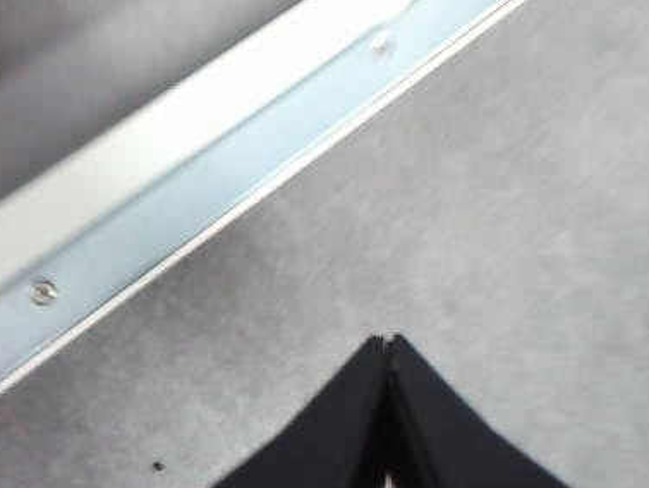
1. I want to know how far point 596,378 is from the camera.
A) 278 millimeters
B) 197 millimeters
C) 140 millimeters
A
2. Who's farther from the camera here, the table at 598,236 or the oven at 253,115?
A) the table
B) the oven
A
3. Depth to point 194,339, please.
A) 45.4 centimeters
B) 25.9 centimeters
B
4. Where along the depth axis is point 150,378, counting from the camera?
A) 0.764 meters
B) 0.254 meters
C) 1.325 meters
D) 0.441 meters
B
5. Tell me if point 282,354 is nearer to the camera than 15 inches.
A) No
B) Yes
B
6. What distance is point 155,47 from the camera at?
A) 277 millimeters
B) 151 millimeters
A
